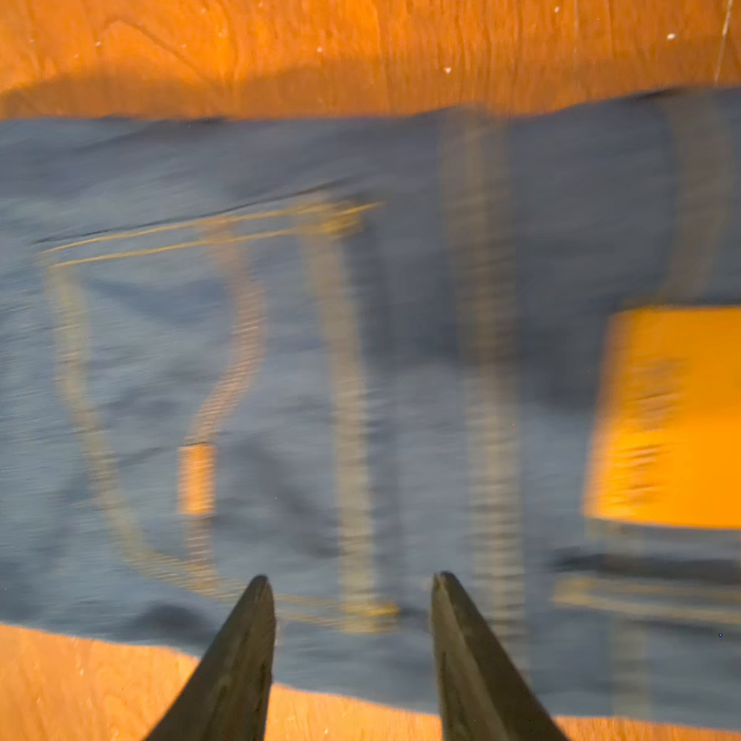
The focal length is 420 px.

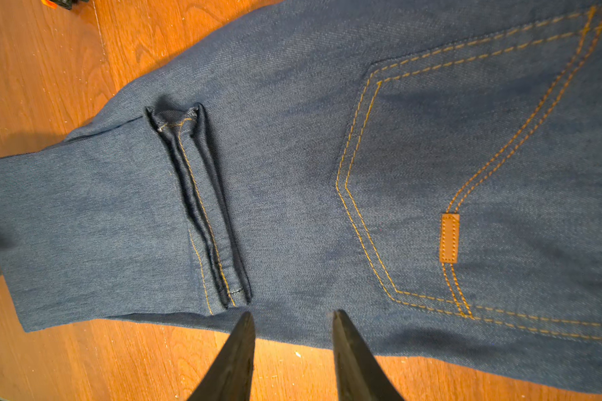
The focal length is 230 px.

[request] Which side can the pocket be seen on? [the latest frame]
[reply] Right.
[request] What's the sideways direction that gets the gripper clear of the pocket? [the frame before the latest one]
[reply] Right.
